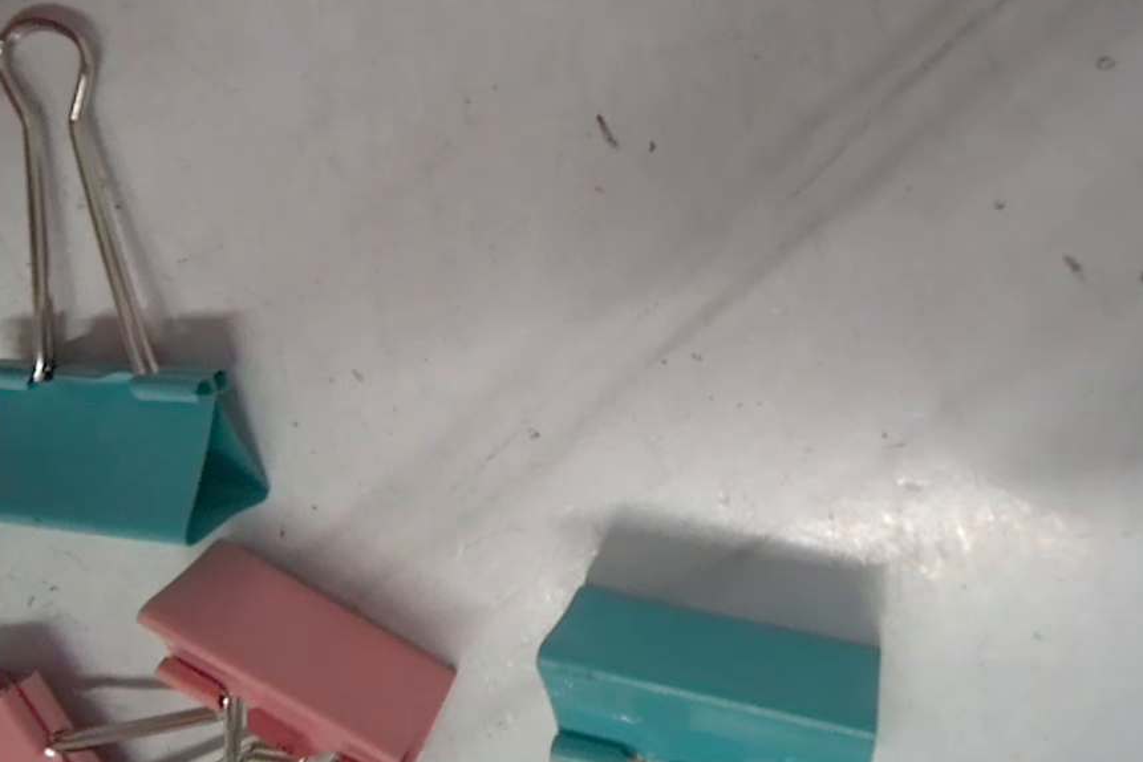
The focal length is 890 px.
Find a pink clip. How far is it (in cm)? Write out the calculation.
Position in the image: (339, 689)
Opposite edges: (161, 590), (423, 742)
Size in the image = √((423 − 161)² + (742 − 590)²) = 303 px
True size ≈ 5.1 cm
Depth = focal length × true size ÷ size in the image = 890 × 5.1 ÷ 303 = 15.0 cm
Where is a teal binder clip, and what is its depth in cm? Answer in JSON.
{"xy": [100, 452], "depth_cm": 14.8}
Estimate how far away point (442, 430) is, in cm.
14.4
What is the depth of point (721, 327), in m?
0.127
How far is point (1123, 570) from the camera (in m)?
0.124
